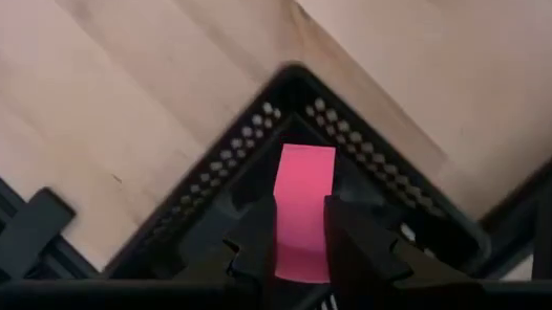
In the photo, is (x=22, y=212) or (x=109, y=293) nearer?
(x=109, y=293)

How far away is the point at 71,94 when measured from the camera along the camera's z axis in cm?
18.8

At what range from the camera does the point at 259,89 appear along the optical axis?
0.602 ft

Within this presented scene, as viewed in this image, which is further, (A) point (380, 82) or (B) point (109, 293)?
(A) point (380, 82)

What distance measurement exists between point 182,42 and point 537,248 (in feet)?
0.65

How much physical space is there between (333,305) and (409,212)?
2.55 inches

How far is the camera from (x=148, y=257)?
0.629ft

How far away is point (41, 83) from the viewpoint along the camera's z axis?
188 millimetres

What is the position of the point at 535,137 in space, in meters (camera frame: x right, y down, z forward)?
(0.136, -0.009, 0.179)

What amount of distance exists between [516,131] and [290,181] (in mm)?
142

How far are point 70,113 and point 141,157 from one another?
0.155 feet

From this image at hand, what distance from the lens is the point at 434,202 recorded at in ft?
0.46

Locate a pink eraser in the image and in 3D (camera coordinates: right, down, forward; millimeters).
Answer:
(304,209), at (9, 16, 102)

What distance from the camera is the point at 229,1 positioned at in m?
0.18

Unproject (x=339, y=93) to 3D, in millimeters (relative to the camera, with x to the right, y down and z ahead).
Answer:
(34, -33, 181)

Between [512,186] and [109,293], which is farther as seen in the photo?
[512,186]

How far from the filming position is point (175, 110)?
187mm

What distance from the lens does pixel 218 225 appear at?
19.1cm
